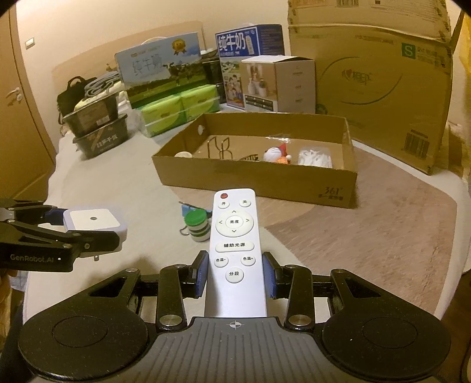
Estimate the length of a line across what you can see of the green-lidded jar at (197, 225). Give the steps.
Actual span ≈ 4.4 cm
Endpoints: (193, 210), (202, 241)
Span in pixels = √((202 - 193)² + (241 - 210)²) = 32 px
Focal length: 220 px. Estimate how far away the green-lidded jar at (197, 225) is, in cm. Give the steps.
Depth = focal length · actual span / span in pixels = 220 · 4.4 / 32 = 30.3 cm
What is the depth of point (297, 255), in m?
0.259
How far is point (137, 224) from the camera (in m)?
0.340
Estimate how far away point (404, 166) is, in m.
0.361
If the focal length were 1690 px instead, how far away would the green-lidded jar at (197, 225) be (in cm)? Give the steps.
Depth = focal length · actual span / span in pixels = 1690 · 4.4 / 32 = 232.4 cm
